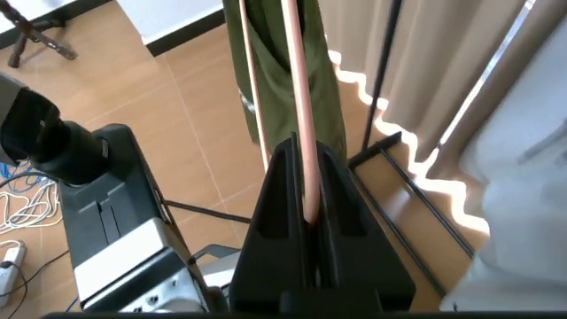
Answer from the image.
### Taking 2.6 m as the threshold, is the surface at column 209, row 158 beyond it from the camera?
no

### Depth-wise, the surface at column 192, row 137 or the surface at column 407, row 124: which comes first?
the surface at column 407, row 124

### What's the as-the-crow-flies distance from the surface at column 252, row 151 to the surface at column 526, row 131? (Unit: m)
1.02 m

### How far away does the surface at column 356, row 177 sit from the point where this was shot? (Unit: m)
1.16 m

### Which lies at a shorter distance from the camera: the surface at column 252, row 151 or the surface at column 80, row 19?
the surface at column 252, row 151

### Please tell me the depth of the surface at column 526, row 131 as seen from the camera. (Unit: m)
0.42 m

